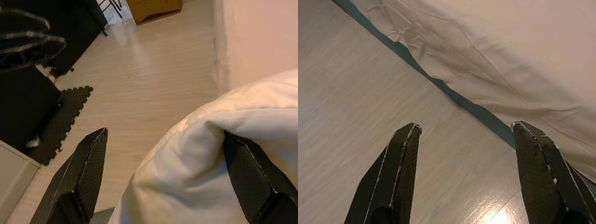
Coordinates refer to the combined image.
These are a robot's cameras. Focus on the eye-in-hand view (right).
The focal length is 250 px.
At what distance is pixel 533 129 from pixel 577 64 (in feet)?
0.854

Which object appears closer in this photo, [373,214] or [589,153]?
[373,214]

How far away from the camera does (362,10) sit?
79.2 cm

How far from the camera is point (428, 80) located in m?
0.926

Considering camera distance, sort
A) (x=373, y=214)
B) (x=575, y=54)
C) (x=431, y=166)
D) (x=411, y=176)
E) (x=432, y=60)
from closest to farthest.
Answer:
(x=373, y=214), (x=411, y=176), (x=575, y=54), (x=432, y=60), (x=431, y=166)

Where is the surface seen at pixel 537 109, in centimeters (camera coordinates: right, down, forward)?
(13.0, -0.3, 36.9)

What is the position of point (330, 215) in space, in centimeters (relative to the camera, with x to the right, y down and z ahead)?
(-36.7, 32.6, 81.3)

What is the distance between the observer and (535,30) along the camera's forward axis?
0.356 m

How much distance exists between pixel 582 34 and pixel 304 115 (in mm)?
1045

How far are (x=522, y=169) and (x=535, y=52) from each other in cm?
27.7

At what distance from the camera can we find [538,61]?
1.108ft

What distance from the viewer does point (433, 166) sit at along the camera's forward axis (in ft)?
2.517

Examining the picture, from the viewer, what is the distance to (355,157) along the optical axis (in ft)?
2.850

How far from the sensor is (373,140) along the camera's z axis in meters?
0.876

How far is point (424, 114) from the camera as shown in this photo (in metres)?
0.862

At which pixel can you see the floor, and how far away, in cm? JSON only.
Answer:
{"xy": [343, 112], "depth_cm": 98.1}

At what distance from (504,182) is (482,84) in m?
0.339

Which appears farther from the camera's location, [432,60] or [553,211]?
[432,60]
